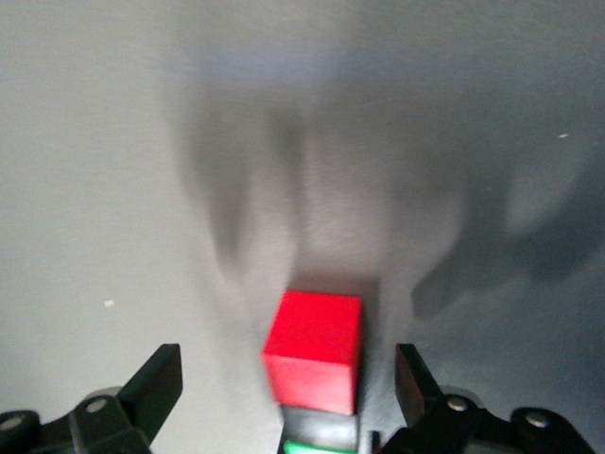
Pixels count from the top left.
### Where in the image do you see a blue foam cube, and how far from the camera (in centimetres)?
I'd need a view that shows the blue foam cube, and this one doesn't.

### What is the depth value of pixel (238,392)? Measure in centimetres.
That's 21.4 centimetres.

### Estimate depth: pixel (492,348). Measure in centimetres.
Close to 15.9 centimetres.

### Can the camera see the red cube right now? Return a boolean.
true

